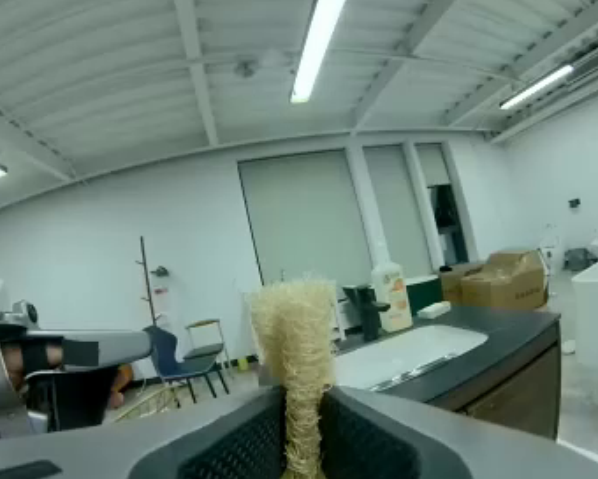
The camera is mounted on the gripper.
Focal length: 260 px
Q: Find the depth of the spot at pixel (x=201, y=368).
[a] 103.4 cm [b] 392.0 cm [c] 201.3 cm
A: c
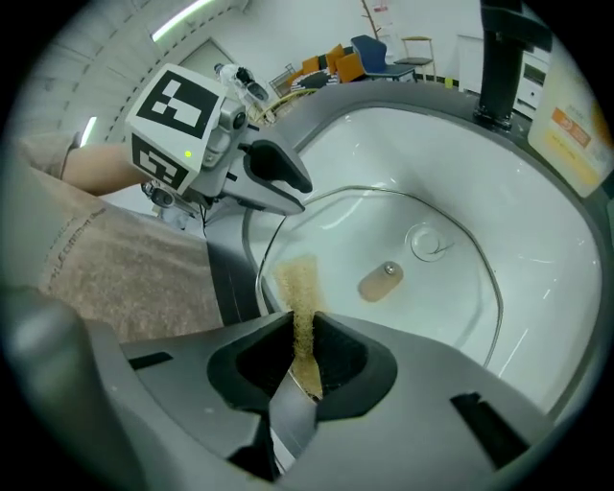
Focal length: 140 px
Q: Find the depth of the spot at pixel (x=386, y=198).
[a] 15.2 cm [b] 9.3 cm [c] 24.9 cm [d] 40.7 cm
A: c
